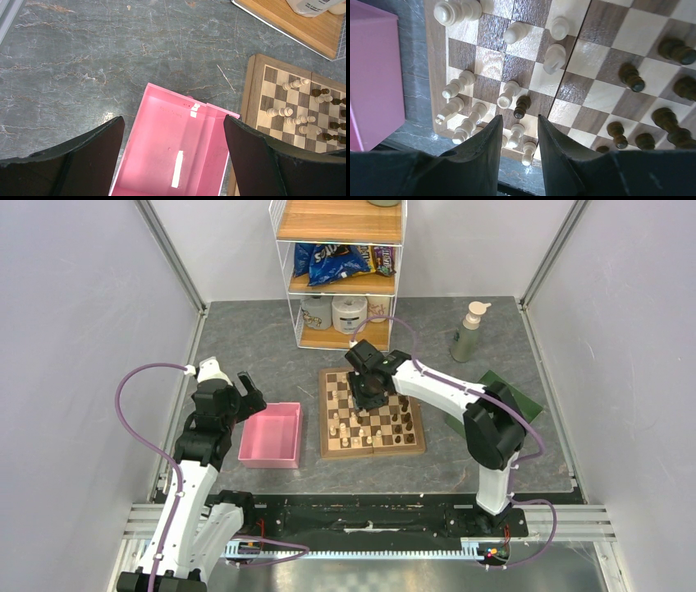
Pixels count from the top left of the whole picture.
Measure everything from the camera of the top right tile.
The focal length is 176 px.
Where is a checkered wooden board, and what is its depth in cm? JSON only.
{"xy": [594, 95], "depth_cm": 17.1}
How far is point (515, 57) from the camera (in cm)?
16.9
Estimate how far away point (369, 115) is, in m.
0.21
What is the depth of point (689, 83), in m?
0.14
